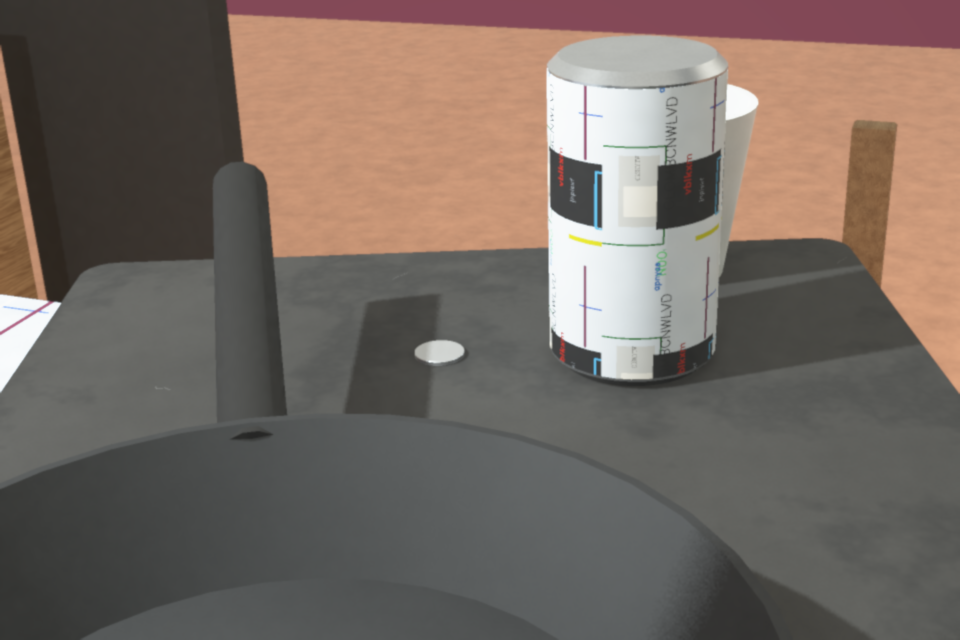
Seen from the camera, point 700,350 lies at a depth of 51cm.
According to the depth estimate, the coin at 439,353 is 53cm from the camera.
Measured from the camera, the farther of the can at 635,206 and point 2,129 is point 2,129.
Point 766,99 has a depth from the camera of 390cm.
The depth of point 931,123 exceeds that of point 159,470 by 323cm.
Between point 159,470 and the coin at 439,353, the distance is 17cm.
